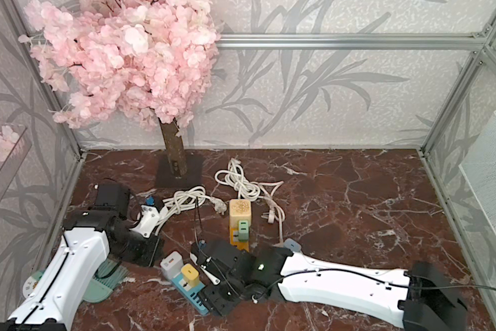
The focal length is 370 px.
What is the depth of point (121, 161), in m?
1.20
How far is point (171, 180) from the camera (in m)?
1.14
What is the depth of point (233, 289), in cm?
61.6
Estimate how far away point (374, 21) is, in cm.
94.7
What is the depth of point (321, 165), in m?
1.19
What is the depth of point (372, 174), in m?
1.16
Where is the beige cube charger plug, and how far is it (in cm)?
(240, 209), 97.1 cm
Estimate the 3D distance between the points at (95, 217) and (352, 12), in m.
0.78
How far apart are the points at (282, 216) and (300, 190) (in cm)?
13.9
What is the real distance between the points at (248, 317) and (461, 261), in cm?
58.5
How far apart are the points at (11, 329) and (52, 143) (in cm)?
82.3
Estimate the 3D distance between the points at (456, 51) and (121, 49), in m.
0.89
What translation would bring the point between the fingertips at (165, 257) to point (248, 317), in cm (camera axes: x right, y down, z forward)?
18.9, 15.1, 3.6
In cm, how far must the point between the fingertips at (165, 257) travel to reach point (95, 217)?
27.3
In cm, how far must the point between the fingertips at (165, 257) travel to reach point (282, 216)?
35.0
